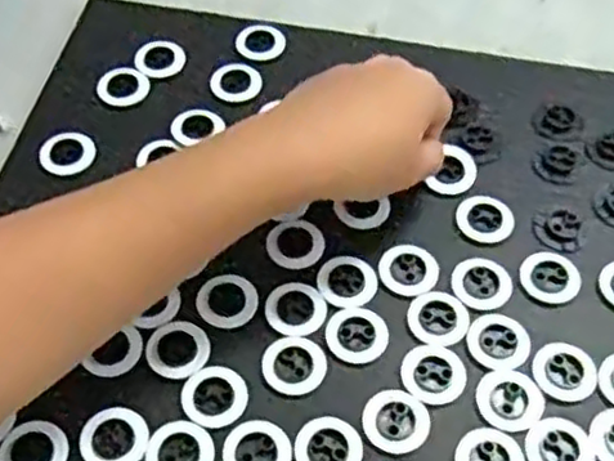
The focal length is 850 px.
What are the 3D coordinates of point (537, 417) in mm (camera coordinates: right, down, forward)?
(100, 81, 367)

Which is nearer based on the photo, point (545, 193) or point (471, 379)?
point (471, 379)

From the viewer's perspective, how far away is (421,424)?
363mm

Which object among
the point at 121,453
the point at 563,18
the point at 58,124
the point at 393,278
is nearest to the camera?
the point at 121,453

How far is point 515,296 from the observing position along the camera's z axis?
1.318ft

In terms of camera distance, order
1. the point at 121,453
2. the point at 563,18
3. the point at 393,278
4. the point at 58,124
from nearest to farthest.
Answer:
1. the point at 121,453
2. the point at 393,278
3. the point at 58,124
4. the point at 563,18

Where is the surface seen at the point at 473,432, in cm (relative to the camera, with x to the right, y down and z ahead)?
(7.1, 8.6, 36.2)

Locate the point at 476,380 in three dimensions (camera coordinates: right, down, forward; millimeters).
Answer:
(76, 67, 377)

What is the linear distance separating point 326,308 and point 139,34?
0.212m

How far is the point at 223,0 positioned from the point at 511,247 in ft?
0.788

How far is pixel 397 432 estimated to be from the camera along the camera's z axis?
1.183 feet

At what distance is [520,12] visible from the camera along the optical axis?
1.732 feet

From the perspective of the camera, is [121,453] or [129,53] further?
[129,53]

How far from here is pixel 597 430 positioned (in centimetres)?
36.3

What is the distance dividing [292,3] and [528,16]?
0.145m

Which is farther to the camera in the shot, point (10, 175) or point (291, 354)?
point (10, 175)

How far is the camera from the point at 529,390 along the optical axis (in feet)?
1.226

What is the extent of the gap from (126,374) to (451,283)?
6.16 inches

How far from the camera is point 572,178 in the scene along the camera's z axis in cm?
44.5

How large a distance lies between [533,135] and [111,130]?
228mm

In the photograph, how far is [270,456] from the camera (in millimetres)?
354

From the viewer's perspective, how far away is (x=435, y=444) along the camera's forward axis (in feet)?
1.177

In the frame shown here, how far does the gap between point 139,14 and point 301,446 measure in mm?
286
